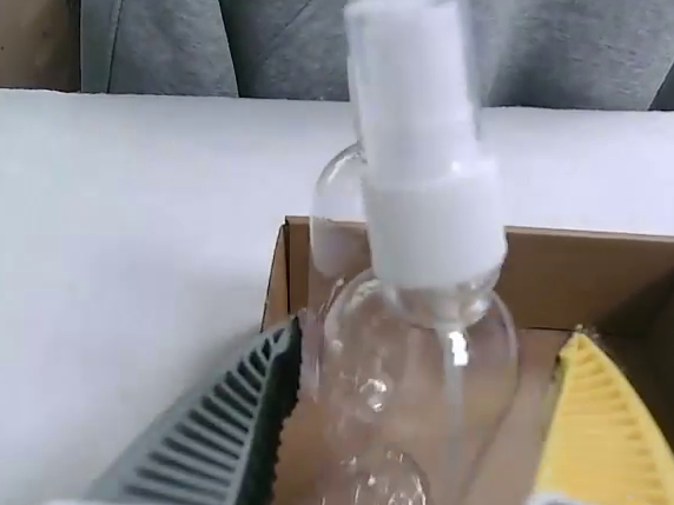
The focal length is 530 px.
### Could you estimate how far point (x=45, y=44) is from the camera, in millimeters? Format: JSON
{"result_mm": 1250}

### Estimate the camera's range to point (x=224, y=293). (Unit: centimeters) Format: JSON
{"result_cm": 25.5}

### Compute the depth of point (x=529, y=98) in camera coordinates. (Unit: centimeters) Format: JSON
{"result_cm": 42.8}

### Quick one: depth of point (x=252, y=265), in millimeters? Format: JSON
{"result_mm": 271}

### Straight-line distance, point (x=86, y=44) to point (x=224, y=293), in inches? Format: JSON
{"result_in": 11.2}

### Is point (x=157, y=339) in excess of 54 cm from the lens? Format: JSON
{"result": false}

